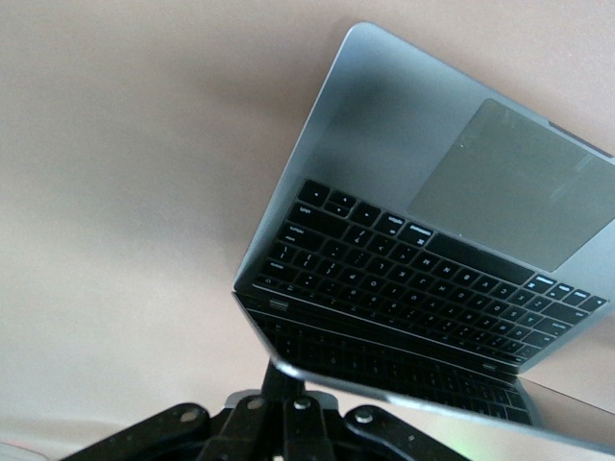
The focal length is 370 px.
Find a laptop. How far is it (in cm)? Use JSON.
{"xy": [432, 247], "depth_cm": 27.0}
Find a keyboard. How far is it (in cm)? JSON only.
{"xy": [344, 254], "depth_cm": 27.4}
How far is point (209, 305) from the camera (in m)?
0.316
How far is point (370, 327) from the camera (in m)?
0.324
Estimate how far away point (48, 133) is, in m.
0.223
